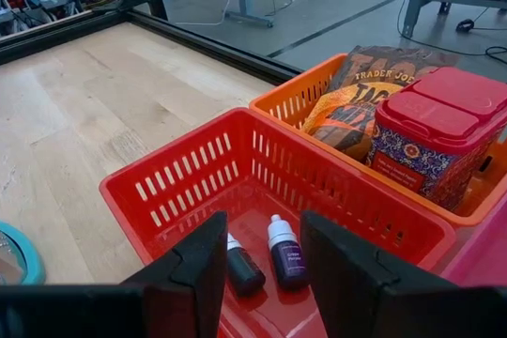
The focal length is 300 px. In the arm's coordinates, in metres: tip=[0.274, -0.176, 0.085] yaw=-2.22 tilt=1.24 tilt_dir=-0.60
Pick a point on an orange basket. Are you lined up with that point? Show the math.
Orange basket: pixel (504, 178)
Spot straight below the gripper: (274, 321)
Error right in the picture ≈ 0.115 m
Error up in the picture ≈ 0.035 m
Picture right, in the arm's axes = (cos(yaw), sin(yaw)) = (cos(-2.22), sin(-2.22)) = (-0.605, -0.797)
Picture up, in the arm's axes = (-sin(yaw), cos(yaw)) = (0.797, -0.605)
Move = error right · picture right + error up · picture up = 0.115 · (-0.605, -0.797) + 0.035 · (0.797, -0.605) = (-0.042, -0.113) m
New position = tip + move = (0.274, -0.176) + (-0.042, -0.113) = (0.232, -0.289) m
Length of the move = √((-0.042)² + (-0.113)²) = 0.121 m
Lined up (within 0.02 m)? 0.121 ≥ 0.02, so no
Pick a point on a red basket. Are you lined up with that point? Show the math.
Red basket: pixel (214, 169)
Spot straight below the gripper: (274, 321)
Error right in the picture ≈ -0.033 m
Error up in the picture ≈ 0.099 m
Picture right, in the arm's axes = (cos(yaw), sin(yaw)) = (cos(-2.22), sin(-2.22)) = (-0.605, -0.797)
Picture up, in the arm's axes = (-sin(yaw), cos(yaw)) = (0.797, -0.605)
Move = error right · picture right + error up · picture up = -0.033 · (-0.605, -0.797) + 0.099 · (0.797, -0.605) = (0.099, -0.034) m
New position = tip + move = (0.274, -0.176) + (0.099, -0.034) = (0.373, -0.210) m
Length of the move = √(0.099² + (-0.034)²) = 0.105 m
Lined up (within 0.02 m)? 0.105 ≥ 0.02, so no
